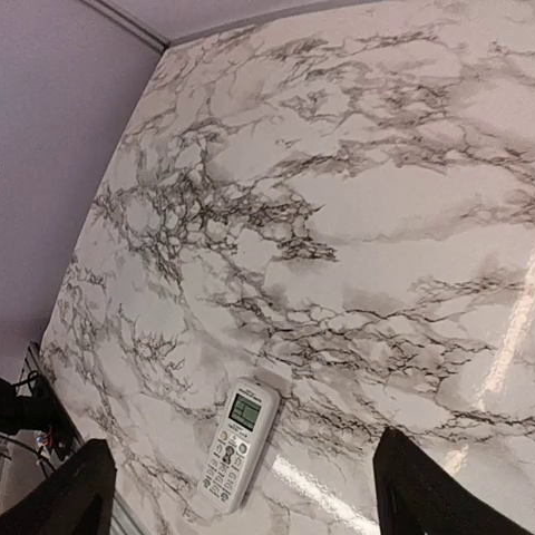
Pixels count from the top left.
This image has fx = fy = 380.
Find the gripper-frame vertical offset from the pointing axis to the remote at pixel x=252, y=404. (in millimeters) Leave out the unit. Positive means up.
-165
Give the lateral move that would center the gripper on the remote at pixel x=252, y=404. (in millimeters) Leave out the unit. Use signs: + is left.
-11
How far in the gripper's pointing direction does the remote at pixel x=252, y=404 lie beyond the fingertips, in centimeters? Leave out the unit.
17.3
